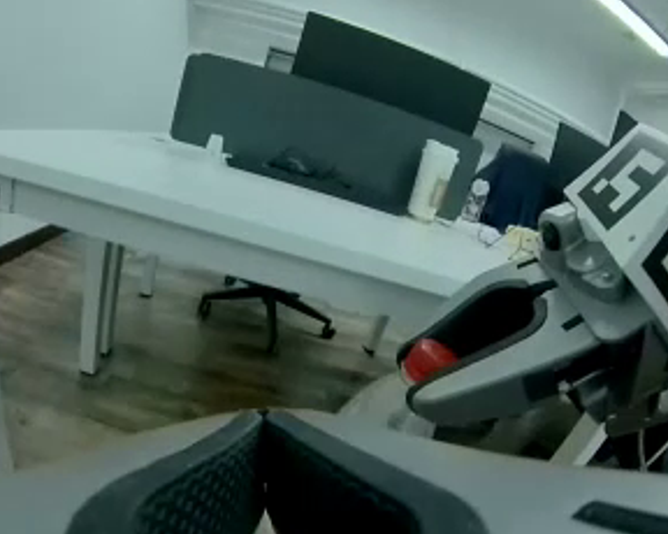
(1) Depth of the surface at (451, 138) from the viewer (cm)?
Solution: 91.8 cm
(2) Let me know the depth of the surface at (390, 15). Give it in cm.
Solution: 307.9 cm
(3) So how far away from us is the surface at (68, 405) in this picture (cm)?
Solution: 79.0 cm
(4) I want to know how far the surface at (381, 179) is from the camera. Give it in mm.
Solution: 931 mm
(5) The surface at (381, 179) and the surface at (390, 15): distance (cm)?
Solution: 315.4 cm
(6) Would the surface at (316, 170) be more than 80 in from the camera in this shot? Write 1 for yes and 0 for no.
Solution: 0
